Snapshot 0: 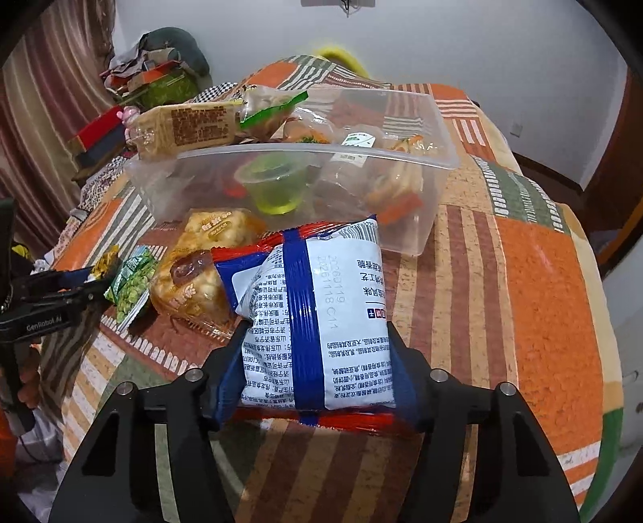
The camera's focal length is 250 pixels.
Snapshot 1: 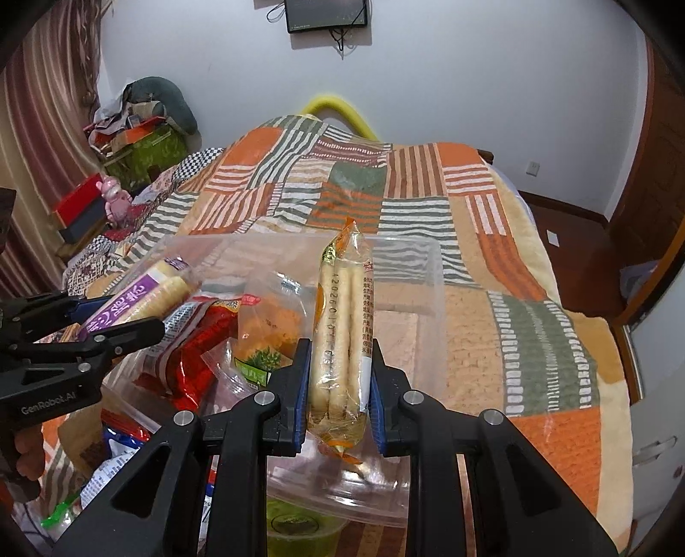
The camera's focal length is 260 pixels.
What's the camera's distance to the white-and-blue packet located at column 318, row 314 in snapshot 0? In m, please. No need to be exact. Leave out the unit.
0.09
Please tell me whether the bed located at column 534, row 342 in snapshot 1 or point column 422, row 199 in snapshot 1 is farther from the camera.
point column 422, row 199 in snapshot 1
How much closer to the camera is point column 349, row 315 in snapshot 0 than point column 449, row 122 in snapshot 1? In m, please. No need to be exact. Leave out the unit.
1.06
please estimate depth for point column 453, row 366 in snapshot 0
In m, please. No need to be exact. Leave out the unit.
0.11
